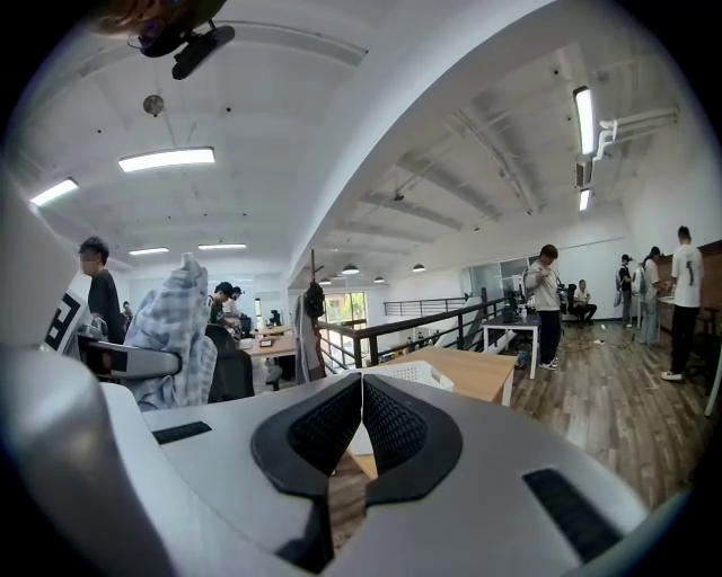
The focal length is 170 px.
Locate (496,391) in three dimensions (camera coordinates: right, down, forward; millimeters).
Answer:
(616, 470, 593)

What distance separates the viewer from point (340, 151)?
1.257m

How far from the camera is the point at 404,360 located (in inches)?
49.43

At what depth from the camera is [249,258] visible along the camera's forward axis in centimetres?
449.9

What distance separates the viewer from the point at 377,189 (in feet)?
11.339

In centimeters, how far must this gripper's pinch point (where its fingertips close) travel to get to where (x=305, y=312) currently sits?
127.0

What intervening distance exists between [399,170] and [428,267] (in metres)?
4.599

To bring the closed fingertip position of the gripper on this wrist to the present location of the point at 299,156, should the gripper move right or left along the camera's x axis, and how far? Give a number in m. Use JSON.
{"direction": "left", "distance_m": 1.022}

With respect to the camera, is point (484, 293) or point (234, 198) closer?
point (234, 198)

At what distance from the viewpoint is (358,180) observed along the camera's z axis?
1143mm

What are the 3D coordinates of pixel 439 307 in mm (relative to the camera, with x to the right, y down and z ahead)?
(3079, 707, 6513)

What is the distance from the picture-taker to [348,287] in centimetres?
673.6

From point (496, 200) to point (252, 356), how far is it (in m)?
6.170

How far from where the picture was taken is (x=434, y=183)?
296.5 cm

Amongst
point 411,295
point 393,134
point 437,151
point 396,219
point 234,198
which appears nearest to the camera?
point 393,134

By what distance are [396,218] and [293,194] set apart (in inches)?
114.74

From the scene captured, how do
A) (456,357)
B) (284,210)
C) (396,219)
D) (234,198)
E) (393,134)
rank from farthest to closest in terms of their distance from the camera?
(396,219), (284,210), (234,198), (456,357), (393,134)

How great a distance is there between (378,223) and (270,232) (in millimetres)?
3279

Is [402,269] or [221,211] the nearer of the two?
[221,211]

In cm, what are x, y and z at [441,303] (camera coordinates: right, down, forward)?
(315.8, 56.8, 647.5)

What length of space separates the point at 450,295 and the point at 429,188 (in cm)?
430.9

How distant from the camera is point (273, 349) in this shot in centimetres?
170.4

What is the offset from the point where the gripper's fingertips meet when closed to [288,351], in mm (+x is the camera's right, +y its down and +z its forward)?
(-805, 616, 1600)

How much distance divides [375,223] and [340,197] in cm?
395.2

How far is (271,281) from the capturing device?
491.6cm

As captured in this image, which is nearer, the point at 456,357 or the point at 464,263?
the point at 456,357

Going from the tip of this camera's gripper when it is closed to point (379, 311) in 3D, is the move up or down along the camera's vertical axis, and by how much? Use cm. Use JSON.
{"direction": "down", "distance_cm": 94.6}
